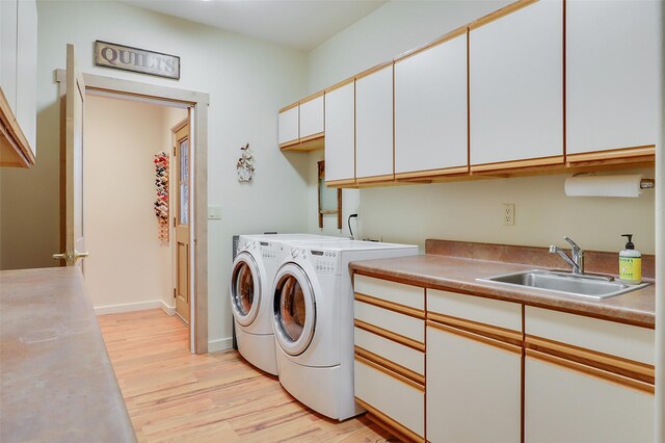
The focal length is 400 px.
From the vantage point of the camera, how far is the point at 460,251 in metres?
2.32

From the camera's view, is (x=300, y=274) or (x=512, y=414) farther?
(x=300, y=274)

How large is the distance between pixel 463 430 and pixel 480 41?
1669 millimetres

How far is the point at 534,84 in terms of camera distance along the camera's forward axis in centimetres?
164

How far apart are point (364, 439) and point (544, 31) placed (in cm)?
201

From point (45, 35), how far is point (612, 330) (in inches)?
133

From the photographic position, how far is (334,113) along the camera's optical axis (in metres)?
2.82

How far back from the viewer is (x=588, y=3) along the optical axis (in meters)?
1.46

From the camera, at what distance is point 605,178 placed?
158 cm

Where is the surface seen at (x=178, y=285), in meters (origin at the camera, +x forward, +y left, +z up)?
(4.25, 1.63, -0.67)

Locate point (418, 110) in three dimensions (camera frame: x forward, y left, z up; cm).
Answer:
(216, -46, 59)

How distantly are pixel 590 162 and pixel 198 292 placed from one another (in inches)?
109

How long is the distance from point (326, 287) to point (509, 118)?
1205mm

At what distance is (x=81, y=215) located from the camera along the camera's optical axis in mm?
2449

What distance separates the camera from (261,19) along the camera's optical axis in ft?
10.1

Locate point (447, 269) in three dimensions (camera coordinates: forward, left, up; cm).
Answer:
(188, -54, -23)

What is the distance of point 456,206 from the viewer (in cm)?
238

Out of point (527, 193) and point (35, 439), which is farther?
point (527, 193)

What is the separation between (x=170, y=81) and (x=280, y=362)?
7.31ft

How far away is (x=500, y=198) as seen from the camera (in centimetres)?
214

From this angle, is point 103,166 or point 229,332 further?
point 103,166

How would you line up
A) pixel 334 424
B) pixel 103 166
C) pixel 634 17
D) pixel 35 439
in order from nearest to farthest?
pixel 35 439 < pixel 634 17 < pixel 334 424 < pixel 103 166

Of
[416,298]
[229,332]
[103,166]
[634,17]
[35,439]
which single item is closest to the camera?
[35,439]
